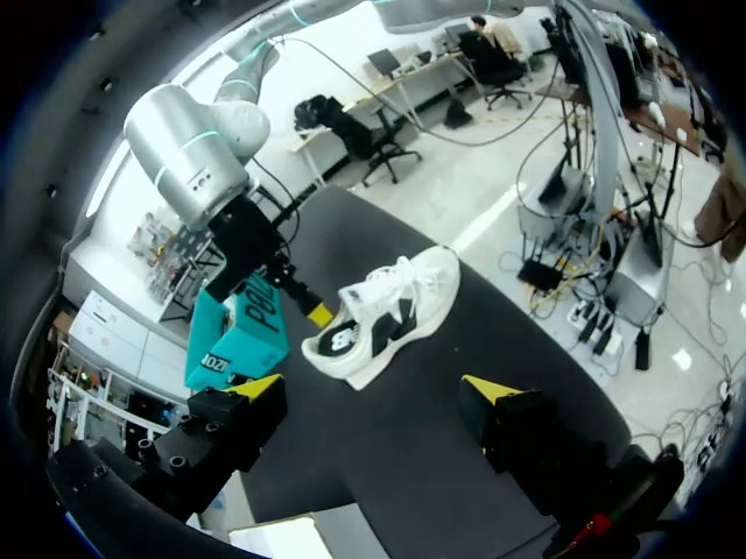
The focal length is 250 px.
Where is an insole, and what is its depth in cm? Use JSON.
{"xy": [340, 338], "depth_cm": 37.7}
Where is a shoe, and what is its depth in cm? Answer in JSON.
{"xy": [402, 302], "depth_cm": 36.6}
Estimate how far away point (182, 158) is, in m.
0.166
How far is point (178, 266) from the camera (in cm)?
257.1
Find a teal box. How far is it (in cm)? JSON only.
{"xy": [226, 360], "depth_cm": 46.9}
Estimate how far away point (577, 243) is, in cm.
86.4
